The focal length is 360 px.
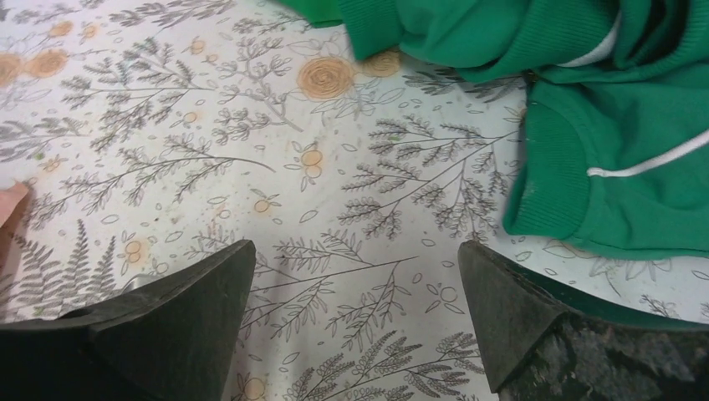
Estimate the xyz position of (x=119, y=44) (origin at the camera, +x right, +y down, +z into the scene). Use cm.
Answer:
(-18.8, -12.6, 28.2)

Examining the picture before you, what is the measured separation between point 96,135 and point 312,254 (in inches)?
7.01

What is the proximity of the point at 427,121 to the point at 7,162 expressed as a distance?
11.14 inches

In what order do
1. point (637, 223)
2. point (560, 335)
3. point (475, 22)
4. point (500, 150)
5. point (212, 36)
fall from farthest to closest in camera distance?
1. point (212, 36)
2. point (500, 150)
3. point (475, 22)
4. point (637, 223)
5. point (560, 335)

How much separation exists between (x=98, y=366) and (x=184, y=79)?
24.6cm

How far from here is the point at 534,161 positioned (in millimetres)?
183

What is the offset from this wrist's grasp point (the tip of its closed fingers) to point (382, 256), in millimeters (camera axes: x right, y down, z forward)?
(14, 10, 47)

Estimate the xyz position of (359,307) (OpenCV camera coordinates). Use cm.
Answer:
(0.1, 5.3, 18.6)

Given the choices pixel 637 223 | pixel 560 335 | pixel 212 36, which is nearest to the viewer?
pixel 560 335

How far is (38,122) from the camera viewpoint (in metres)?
0.255

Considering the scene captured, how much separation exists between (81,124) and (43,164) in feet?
0.118

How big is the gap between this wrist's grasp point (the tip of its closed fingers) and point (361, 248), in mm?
50

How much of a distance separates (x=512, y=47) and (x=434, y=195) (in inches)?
3.45

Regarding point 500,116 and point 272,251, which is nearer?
point 272,251

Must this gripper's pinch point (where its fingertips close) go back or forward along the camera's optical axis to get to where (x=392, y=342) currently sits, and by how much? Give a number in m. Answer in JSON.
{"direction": "forward", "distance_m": 0.028}

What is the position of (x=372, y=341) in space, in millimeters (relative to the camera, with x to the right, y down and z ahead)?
(7, 68, 178)

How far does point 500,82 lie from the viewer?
238 millimetres

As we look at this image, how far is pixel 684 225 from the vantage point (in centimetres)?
15.2

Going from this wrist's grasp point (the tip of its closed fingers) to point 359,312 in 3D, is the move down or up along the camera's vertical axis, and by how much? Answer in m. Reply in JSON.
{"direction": "down", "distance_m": 0.037}

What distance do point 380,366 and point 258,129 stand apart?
161 millimetres

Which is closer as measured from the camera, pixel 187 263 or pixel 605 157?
pixel 605 157

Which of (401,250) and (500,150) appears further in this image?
(500,150)

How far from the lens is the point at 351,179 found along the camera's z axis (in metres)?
0.217

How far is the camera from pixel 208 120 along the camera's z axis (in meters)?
0.244

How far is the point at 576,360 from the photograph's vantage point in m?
0.070

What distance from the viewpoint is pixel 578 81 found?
0.640 feet

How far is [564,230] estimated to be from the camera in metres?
0.166
